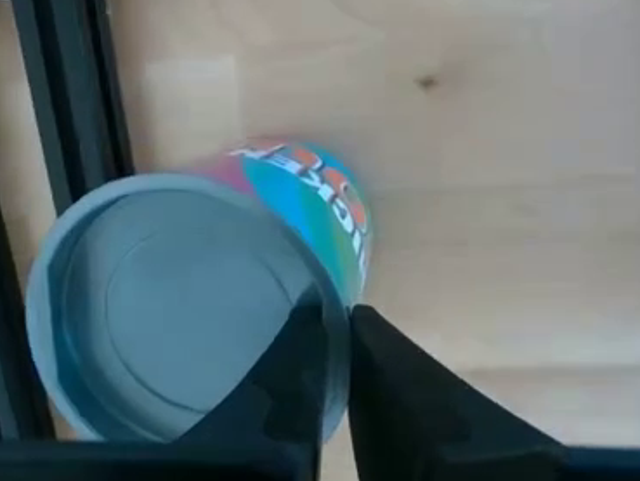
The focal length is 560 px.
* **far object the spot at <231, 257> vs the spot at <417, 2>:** The spot at <417, 2>
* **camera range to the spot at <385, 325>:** 98 mm
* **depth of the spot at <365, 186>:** 181 mm
